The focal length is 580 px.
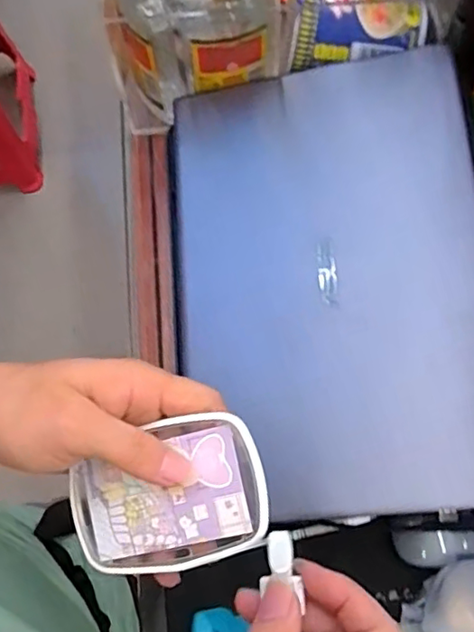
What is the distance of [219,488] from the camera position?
10.78 inches

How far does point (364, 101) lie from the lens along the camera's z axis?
489 mm

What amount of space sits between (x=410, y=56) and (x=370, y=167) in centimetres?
9.1

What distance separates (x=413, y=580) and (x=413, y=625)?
0.108ft

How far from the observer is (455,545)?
41.8 cm

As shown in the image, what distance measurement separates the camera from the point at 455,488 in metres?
0.366

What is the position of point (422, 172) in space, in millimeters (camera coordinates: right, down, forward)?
(139, -103, 456)

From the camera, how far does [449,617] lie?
0.352 metres

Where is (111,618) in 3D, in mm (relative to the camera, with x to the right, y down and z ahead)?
(-105, 252, 447)

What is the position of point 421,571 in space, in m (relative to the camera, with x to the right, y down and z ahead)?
(0.137, 0.191, 0.402)

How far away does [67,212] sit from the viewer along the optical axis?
157.8cm

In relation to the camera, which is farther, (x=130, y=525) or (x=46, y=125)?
(x=46, y=125)

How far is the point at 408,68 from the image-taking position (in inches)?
18.95

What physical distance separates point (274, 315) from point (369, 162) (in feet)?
0.457

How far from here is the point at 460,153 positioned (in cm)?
44.8

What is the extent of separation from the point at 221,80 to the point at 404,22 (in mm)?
153

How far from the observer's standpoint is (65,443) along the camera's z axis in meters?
0.253

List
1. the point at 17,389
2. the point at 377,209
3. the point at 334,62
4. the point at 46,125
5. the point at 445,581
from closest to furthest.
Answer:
the point at 17,389, the point at 445,581, the point at 377,209, the point at 334,62, the point at 46,125

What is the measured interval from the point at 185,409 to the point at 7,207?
1.479 metres

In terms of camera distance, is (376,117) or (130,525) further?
(376,117)

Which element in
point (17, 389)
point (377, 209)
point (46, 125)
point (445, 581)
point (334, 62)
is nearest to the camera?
point (17, 389)

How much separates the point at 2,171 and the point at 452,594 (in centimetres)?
145.3

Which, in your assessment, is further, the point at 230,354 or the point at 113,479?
the point at 230,354
